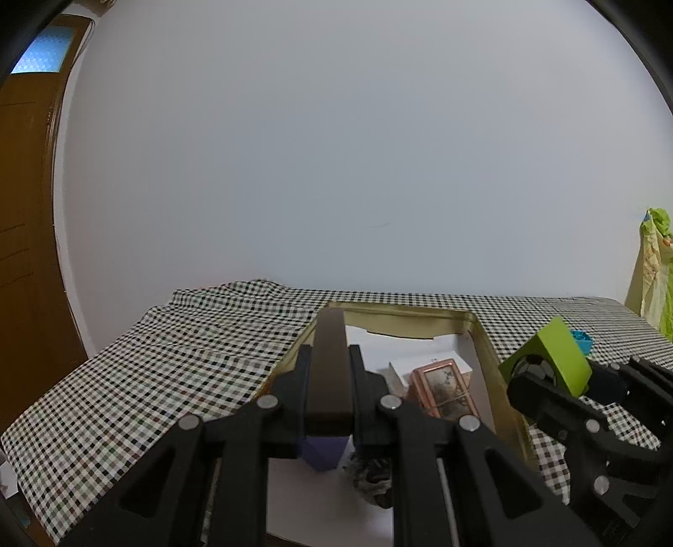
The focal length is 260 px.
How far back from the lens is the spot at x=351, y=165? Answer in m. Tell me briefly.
The distance between the lens and the spot at x=351, y=165 is 0.459 metres.
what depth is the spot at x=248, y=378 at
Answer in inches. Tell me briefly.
Looking through the camera, the spot at x=248, y=378 is about 11.9 inches away.
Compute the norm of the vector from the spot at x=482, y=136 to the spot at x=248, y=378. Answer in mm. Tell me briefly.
Taking depth into account, the spot at x=482, y=136 and the spot at x=248, y=378 are 586 millimetres apart.
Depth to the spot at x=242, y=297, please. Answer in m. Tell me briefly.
The distance between the lens and the spot at x=242, y=297 is 0.519 metres.
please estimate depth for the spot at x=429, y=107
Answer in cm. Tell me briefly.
In this image, the depth of the spot at x=429, y=107 is roughly 39.1 centimetres.
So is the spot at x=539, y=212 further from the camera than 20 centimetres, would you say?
yes
